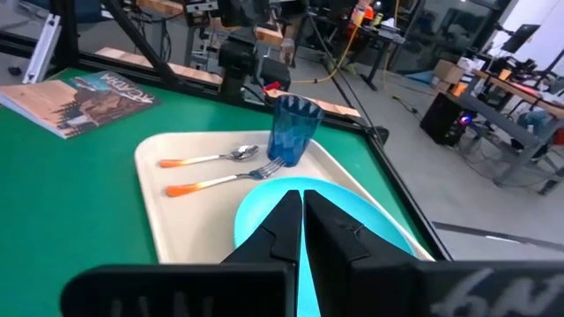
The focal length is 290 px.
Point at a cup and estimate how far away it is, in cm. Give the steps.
Location: (288, 130)
Endpoints: (274, 159), (304, 98)
Size in the image = √((304 − 274)² + (159 − 98)²) = 68 px
Actual size ≈ 12.7 cm
Distance from the camera = focal length × actual size ÷ size in the image = 290 × 12.7 ÷ 68 = 54.2 cm
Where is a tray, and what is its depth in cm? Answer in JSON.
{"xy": [190, 218], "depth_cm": 38.5}
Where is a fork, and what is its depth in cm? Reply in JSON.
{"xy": [263, 172], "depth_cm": 50.8}
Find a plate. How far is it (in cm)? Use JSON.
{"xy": [257, 205], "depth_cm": 41.2}
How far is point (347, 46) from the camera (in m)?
4.286
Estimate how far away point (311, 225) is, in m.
0.089
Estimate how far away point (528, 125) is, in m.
2.806
